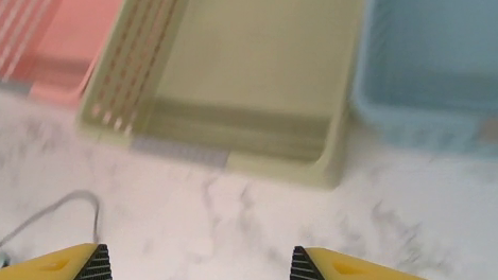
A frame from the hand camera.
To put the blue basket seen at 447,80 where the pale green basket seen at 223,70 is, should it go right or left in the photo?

left

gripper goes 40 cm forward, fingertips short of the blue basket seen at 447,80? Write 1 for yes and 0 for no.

0

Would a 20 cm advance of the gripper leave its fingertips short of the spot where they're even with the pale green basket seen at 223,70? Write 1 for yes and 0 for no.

1

